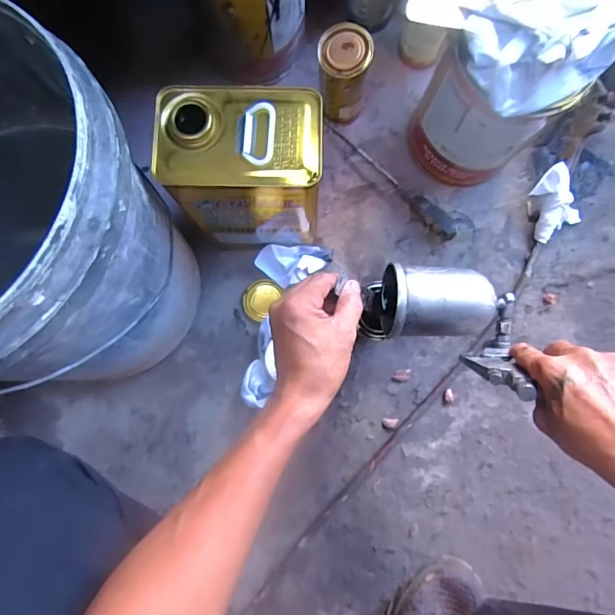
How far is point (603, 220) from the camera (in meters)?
0.645

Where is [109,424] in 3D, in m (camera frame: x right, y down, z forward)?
(-0.291, 0.172, 0.611)

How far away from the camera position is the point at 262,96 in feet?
1.384

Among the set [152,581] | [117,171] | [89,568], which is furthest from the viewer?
[89,568]

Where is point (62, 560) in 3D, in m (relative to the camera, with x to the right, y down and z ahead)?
(-0.191, 0.197, 0.324)

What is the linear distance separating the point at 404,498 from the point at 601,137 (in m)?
0.641

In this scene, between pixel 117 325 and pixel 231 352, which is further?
pixel 231 352

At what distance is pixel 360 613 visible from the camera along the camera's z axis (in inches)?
24.45

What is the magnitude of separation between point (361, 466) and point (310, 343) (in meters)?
0.344

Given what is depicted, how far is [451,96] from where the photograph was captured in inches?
19.75

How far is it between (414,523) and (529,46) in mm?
623

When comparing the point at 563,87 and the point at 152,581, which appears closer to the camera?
the point at 152,581

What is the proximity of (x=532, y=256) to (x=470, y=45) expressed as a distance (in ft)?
1.058

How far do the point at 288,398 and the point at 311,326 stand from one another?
6.5 cm

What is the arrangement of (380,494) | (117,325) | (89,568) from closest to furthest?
(89,568), (117,325), (380,494)

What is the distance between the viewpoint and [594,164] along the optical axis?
64.7 centimetres

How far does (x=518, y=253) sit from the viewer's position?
632 mm

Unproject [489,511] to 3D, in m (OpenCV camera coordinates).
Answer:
(0.274, 0.307, 0.624)

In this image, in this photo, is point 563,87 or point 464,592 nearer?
point 563,87

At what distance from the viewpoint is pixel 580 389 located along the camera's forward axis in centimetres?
33.4

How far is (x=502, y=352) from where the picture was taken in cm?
43.8

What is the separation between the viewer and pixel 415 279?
417 millimetres

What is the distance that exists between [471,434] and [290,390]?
39.6cm
